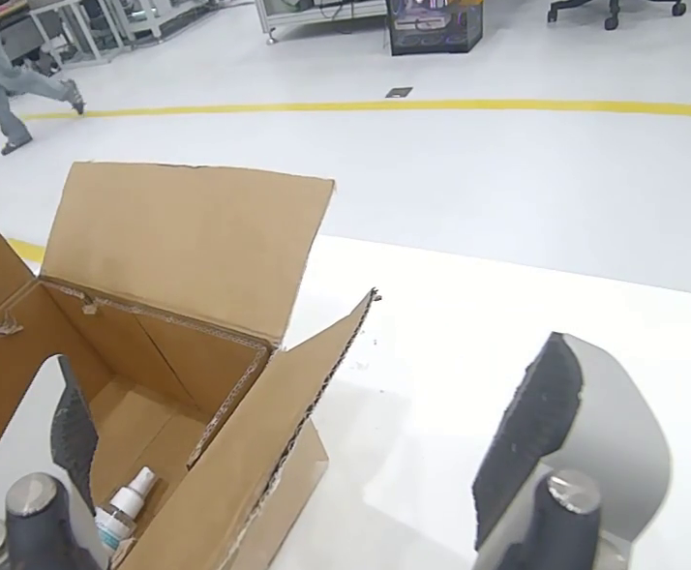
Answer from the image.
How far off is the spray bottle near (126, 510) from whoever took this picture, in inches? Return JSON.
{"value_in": 14.6}
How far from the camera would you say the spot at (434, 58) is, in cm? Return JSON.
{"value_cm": 271.4}
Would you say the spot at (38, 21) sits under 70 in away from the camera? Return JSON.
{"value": false}
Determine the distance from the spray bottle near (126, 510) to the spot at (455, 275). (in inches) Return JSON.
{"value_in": 16.5}
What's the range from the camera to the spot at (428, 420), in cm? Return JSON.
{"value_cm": 41.9}
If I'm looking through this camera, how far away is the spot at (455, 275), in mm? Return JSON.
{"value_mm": 552}
